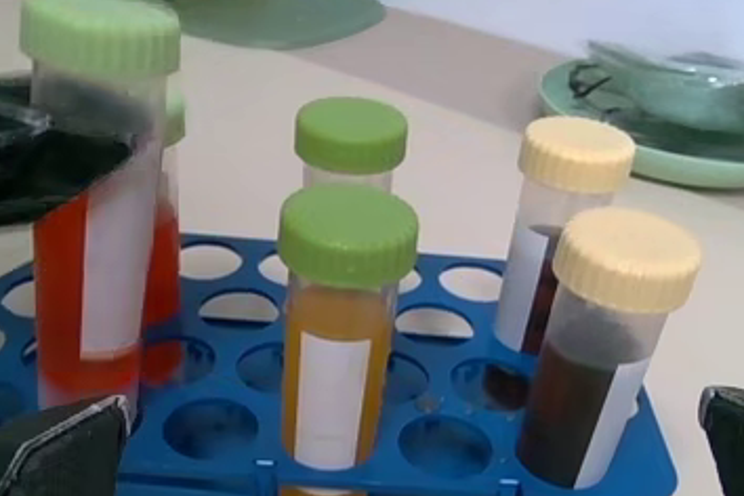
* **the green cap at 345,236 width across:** 32 millimeters
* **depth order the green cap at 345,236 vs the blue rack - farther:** The blue rack
